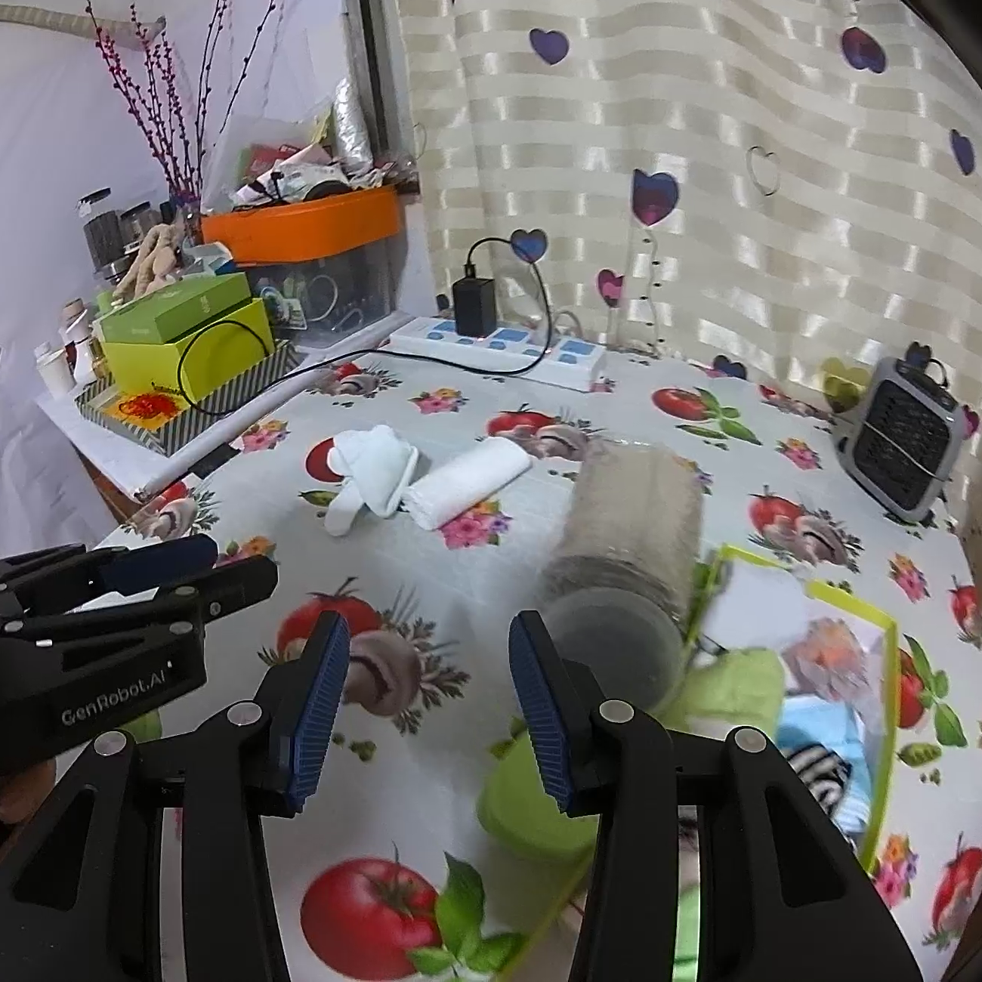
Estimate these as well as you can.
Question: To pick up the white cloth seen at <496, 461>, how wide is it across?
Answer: 39 millimeters

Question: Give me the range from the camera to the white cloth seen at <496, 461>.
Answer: 348 millimeters

